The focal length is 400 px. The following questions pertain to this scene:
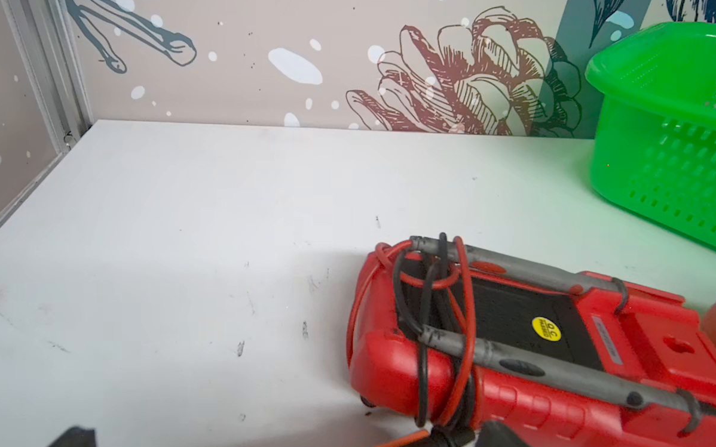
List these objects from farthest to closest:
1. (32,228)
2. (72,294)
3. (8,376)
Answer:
(32,228) → (72,294) → (8,376)

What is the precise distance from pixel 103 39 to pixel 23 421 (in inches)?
15.11

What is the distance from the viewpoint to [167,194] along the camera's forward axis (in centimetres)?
32.3

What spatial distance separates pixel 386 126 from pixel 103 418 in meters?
0.405

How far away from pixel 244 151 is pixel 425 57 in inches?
8.94

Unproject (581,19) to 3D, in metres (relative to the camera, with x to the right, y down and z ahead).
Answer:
(0.230, -0.202, 0.469)

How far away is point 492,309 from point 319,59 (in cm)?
34.1

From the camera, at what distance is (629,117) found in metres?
0.334

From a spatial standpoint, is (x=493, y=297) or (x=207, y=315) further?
(x=207, y=315)

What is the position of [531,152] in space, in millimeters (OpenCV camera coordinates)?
(170, -68, 445)

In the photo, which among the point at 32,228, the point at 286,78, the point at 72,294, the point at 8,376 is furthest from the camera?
the point at 286,78

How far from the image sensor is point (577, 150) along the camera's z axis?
458mm

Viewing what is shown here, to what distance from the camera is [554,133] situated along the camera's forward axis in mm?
526

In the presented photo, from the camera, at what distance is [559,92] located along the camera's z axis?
50.5cm

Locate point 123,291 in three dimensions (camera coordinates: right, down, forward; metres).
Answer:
(-0.154, 0.042, 0.243)

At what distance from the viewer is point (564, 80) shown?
499 mm

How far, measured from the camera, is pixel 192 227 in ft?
0.974

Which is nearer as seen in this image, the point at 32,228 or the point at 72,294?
the point at 72,294

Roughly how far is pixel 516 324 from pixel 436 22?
34.8 cm

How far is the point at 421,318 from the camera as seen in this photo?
0.589 feet

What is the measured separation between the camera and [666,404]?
178 millimetres

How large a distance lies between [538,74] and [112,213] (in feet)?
1.526

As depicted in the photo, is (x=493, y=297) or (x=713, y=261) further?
(x=713, y=261)
